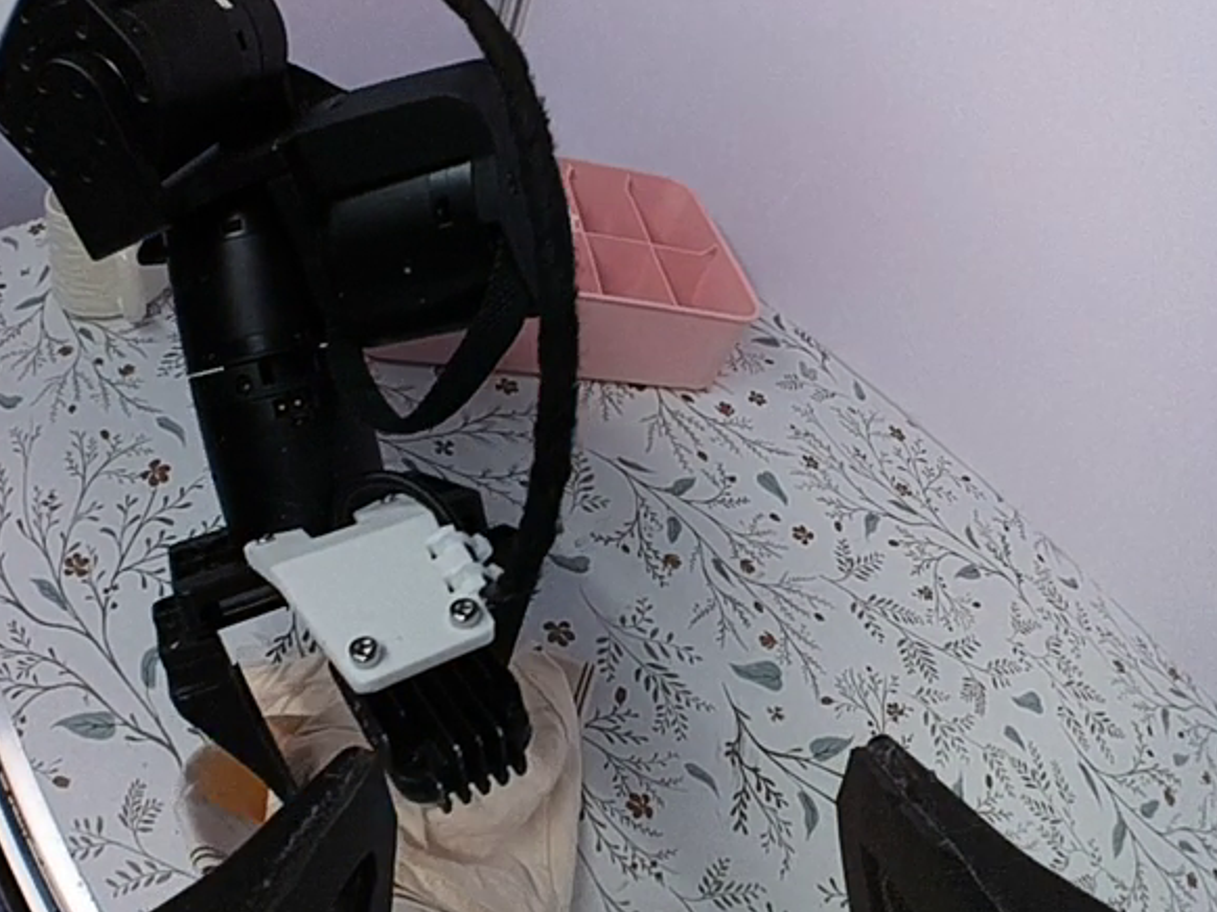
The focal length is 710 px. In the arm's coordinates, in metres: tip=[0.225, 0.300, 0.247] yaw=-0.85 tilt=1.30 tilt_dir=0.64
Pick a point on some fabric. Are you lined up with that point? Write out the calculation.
Fabric: pixel (494, 860)
Going straight down, the gripper lands: below the picture
Offset right in the picture ≈ 0.008 m
Offset up in the picture ≈ 0.033 m
Picture right, in the arm's axes = (cos(yaw), sin(yaw)) = (cos(-0.85), sin(-0.85)) = (0.660, -0.751)
Picture up, in the arm's axes = (-sin(yaw), cos(yaw)) = (0.751, 0.660)
Move = offset right × picture right + offset up × picture up = 0.008 × (0.660, -0.751) + 0.033 × (0.751, 0.660) = (0.030, 0.016) m
Target = tip + move = (0.225, 0.300) + (0.030, 0.016) = (0.255, 0.316) m
Length of the move = √(0.030² + 0.016²) = 0.034 m
Lined up (within 0.02 m)? 0.034 ≥ 0.02, so no
